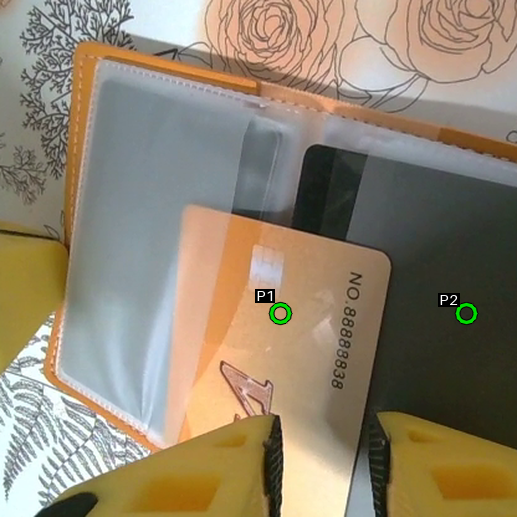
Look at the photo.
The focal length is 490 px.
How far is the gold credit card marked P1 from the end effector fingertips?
27 mm.
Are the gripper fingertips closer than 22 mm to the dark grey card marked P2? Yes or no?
No.
